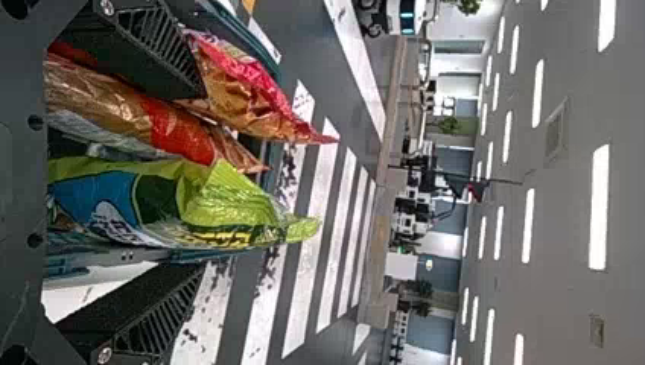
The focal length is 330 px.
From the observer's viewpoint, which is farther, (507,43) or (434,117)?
(434,117)

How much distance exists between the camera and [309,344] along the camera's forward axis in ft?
11.738

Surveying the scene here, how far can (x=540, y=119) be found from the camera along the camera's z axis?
5.673 meters

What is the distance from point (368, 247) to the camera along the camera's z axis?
641.0cm

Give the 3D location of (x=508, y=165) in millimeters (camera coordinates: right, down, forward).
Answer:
(4316, -370, 7610)

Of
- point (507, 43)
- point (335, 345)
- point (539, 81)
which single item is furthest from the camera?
point (507, 43)

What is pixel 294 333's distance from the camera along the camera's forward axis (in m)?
3.093

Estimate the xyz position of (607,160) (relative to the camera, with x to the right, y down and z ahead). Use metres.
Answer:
(2.843, -0.205, 3.259)

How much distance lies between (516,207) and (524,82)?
2772 mm

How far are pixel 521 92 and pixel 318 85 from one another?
6.323 metres

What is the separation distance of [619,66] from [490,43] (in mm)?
10439

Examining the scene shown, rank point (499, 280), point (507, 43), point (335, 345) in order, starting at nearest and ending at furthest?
point (335, 345) → point (499, 280) → point (507, 43)

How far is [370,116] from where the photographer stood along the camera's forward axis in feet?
17.079

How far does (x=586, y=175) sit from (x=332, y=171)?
289.5 cm

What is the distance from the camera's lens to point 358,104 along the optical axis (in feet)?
14.273

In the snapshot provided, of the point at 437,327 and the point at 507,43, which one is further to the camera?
the point at 437,327

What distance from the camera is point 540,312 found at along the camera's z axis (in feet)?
14.810

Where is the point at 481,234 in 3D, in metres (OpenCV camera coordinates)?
(4.871, 1.661, 10.082)

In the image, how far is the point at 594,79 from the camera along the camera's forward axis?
3841 mm

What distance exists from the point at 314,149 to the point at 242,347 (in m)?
1.692

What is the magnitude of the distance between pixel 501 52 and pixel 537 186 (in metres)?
6.597

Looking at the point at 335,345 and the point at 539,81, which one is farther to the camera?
the point at 539,81

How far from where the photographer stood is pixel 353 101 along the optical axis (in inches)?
162.14
